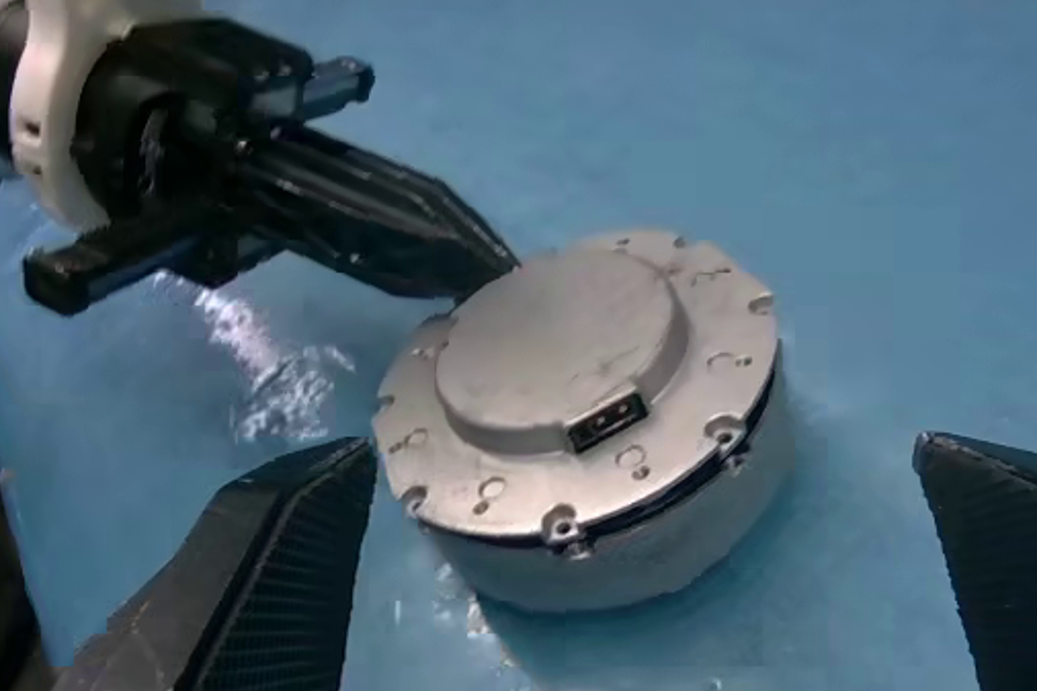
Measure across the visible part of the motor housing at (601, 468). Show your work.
True size: about 8.0 cm
Edges: (544, 253), (637, 602)
Apparent size = sqrt((637 - 544)^2 + (602 - 253)^2) = 361 px
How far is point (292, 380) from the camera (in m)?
0.253
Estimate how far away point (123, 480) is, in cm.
24.3
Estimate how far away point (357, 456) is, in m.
0.095
